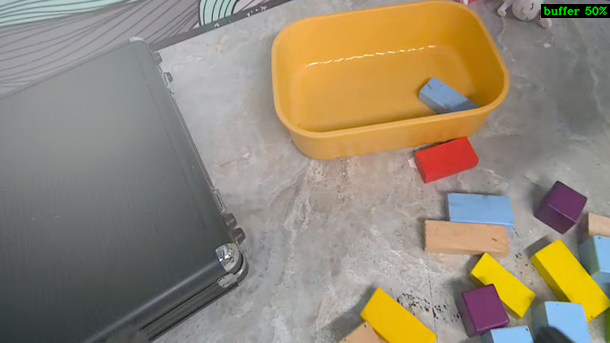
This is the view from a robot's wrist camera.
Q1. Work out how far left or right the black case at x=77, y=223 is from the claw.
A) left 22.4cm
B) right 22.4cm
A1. A)

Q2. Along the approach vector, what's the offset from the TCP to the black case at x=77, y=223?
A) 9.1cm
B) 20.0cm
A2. B)

